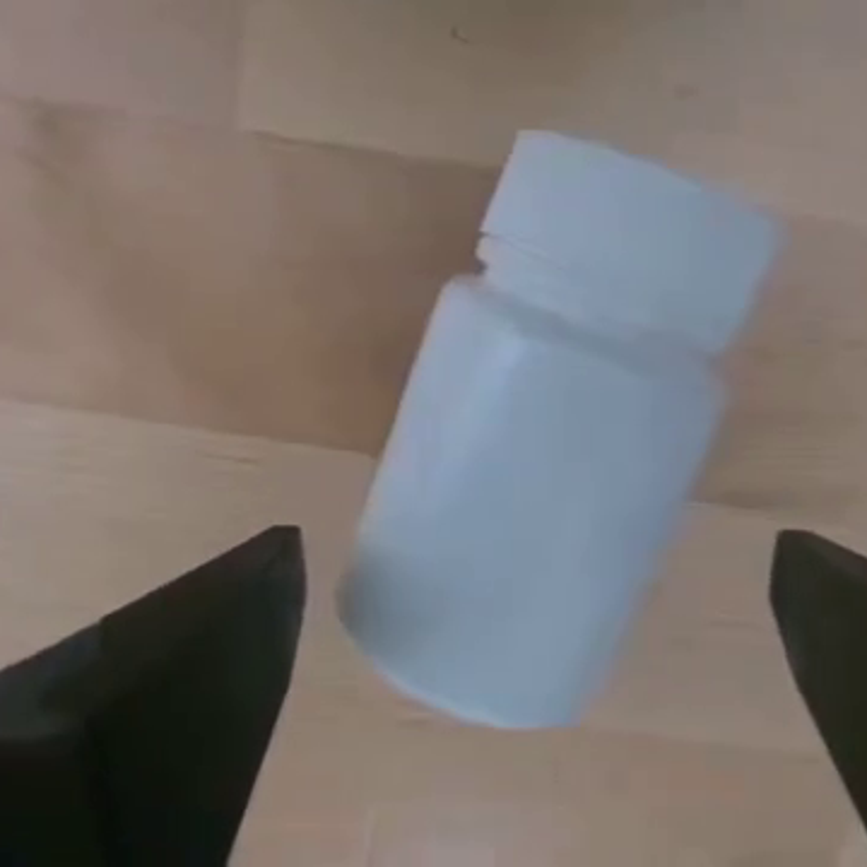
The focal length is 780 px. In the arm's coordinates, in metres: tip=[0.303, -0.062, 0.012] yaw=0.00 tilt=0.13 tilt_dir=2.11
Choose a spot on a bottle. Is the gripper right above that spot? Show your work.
Bottle: pixel (562, 400)
Going straight down, the gripper lands at: (546, 559)
Gap right in the image ≈ 0.001 m
Gap up in the image ≈ 0.027 m
Image right, in the arm's axes = (cos(yaw), sin(yaw)) = (cos(0.00), sin(0.00)) = (1.000, 0.000)
Image up, in the arm's axes = (-sin(yaw), cos(yaw)) = (0.000, 1.000)
Move = gap right · image right + gap up · image up = 0.001 · (1.000, 0.000) + 0.027 · (0.000, 1.000) = (0.001, 0.027) m
Goal = tip + move = (0.303, -0.062) + (0.001, 0.027) = (0.304, -0.035) m
Length of the move = √(0.001² + 0.027²) = 0.027 m
Lined up (within 0.02 m)? 0.027 ≥ 0.02, so no
